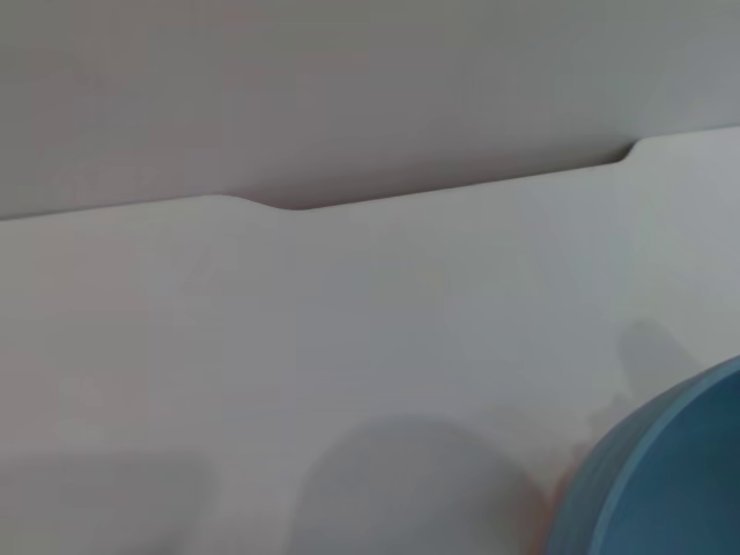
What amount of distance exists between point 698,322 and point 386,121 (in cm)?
25.8

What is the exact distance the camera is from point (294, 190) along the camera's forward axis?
0.480 meters

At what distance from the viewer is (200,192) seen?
1.461 ft

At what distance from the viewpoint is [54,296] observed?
37.4 centimetres

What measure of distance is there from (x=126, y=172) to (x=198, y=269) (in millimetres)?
69

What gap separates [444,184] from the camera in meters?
0.546

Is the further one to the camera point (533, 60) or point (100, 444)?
point (533, 60)

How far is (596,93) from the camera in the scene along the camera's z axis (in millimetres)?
525

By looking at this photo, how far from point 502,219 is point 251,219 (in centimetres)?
18.2

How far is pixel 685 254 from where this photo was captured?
1.760 feet

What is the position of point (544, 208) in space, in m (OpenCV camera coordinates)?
(0.135, -0.054, 0.525)

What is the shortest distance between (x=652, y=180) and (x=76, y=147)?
1.448ft

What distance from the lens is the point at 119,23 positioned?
0.327 metres

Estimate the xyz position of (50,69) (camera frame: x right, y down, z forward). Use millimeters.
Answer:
(-146, -99, 333)

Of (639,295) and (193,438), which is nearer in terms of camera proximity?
(193,438)

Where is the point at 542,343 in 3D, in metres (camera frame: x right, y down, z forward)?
(0.113, 0.040, 0.443)

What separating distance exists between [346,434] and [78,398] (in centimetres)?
13.3

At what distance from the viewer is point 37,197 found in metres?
0.398

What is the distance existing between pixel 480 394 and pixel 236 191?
20.1cm

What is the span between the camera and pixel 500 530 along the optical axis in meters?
0.358
